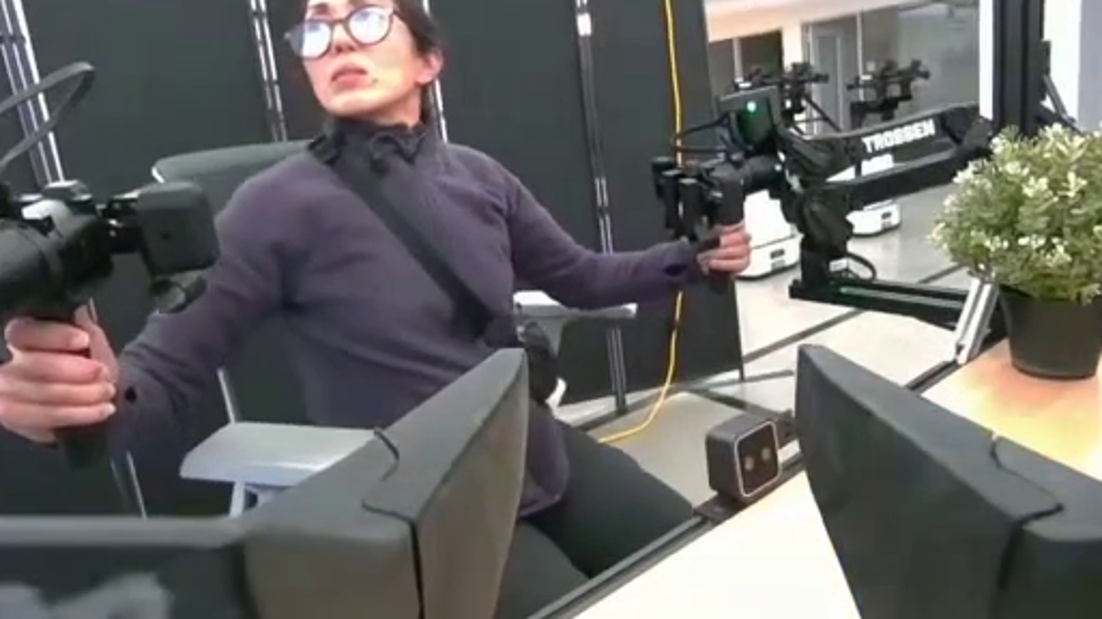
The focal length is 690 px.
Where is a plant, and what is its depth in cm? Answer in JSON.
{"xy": [1068, 224], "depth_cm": 52.7}
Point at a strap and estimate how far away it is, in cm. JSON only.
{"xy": [357, 175], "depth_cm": 74.3}
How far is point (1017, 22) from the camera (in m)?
0.63
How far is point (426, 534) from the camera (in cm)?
6.1
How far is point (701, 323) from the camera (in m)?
2.85
